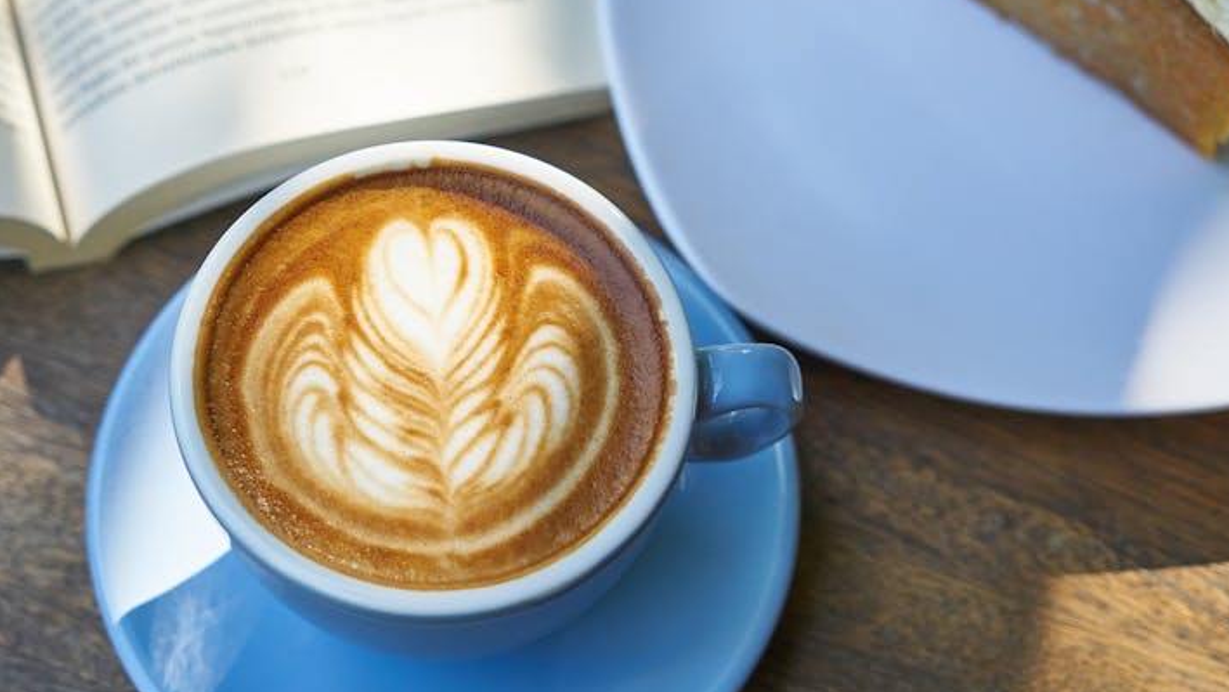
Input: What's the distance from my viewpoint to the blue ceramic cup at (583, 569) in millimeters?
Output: 444 mm
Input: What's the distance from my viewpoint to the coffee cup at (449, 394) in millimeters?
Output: 467 mm
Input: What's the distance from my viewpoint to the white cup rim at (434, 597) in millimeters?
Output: 442 mm
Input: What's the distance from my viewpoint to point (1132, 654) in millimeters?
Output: 512 mm
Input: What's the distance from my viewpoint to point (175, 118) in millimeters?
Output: 567 mm
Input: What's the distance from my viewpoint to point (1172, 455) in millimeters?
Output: 535 mm
